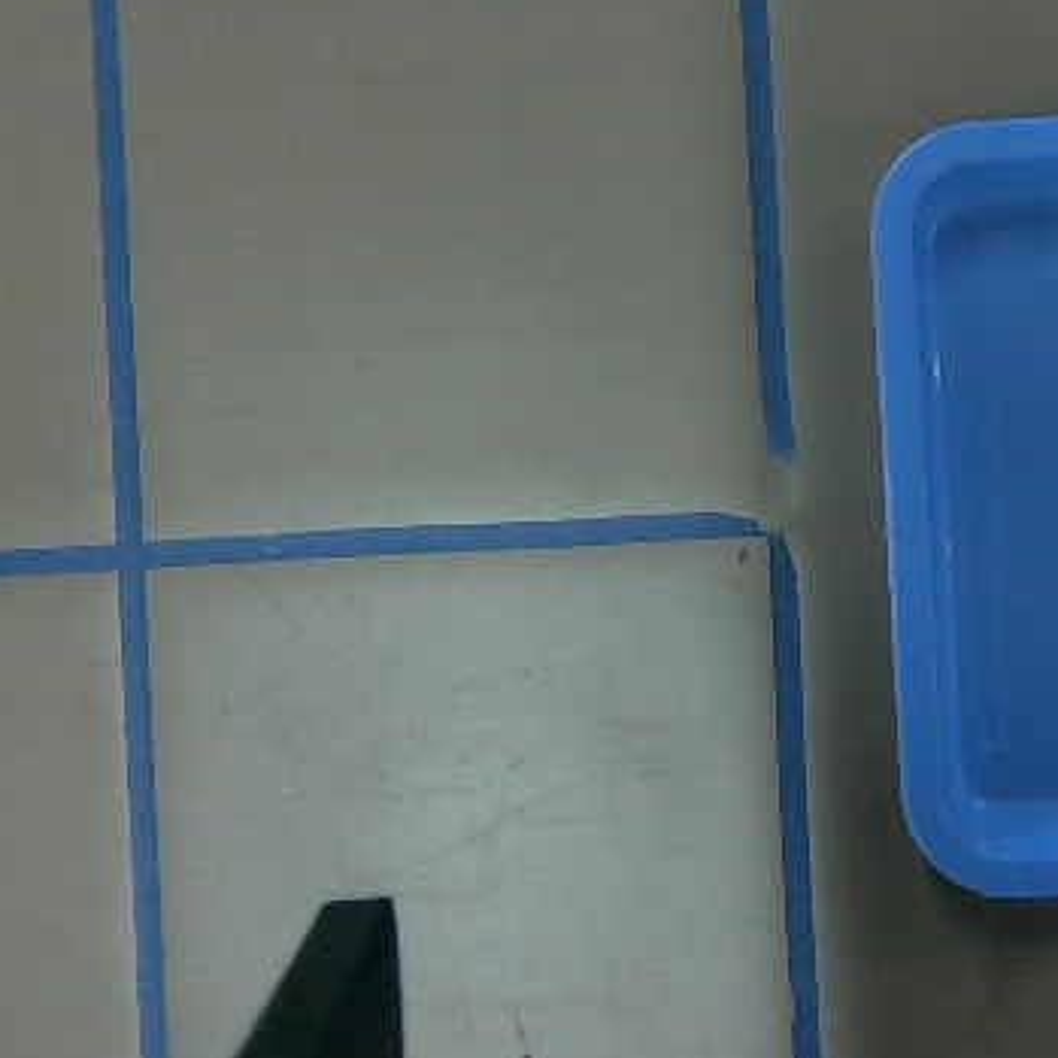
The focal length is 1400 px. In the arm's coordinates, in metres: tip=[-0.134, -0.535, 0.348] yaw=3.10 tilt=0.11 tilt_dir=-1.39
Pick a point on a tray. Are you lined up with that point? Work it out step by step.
Tray: at (917, 583)
Where the gripper would land: (786, 567)
Gap right in the image ≈ 0.044 m
Gap up in the image ≈ -0.002 m
Image right, in the arm's axes = (cos(yaw), sin(yaw)) = (cos(3.10), sin(3.10)) = (-0.999, 0.042)
Image up, in the arm's axes = (-sin(yaw), cos(yaw)) = (-0.042, -0.999)
Move = gap right * image right + gap up * image up = 0.044 * (-0.999, 0.042) + (-0.002) * (-0.042, -0.999) = (-0.044, 0.004) m
Goal = tip + move = (-0.134, -0.535) + (-0.044, 0.004) = (-0.178, -0.531) m
Distance to move = sqrt((-0.044)^2 + 0.004^2) = 0.044 m
Lined up (within 0.02 m)? 0.044 >= 0.02, so no
